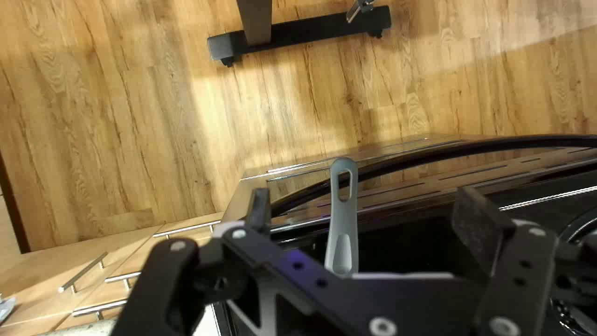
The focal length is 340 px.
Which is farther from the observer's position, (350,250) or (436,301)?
(350,250)

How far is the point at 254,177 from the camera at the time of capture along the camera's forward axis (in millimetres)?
1172

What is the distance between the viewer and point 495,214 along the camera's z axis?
131 millimetres

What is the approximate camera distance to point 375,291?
88 mm

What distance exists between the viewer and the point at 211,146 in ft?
4.314

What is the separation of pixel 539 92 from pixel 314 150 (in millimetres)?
978

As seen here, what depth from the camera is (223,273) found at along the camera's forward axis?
0.369 feet

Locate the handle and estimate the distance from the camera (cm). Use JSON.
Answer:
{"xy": [344, 219], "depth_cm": 36.6}

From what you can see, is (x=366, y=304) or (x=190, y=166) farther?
(x=190, y=166)

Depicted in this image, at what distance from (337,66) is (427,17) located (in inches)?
15.88

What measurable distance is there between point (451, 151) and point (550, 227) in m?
0.172

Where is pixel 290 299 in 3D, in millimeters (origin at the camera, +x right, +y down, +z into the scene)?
(-2, 33, 87)

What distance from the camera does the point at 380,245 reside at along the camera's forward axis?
0.481 m

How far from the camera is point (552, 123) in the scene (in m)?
1.454

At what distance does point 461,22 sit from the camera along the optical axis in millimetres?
1355

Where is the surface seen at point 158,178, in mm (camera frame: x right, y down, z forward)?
(-542, 36, 1308)

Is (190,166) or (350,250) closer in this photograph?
(350,250)

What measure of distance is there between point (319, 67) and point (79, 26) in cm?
87.2
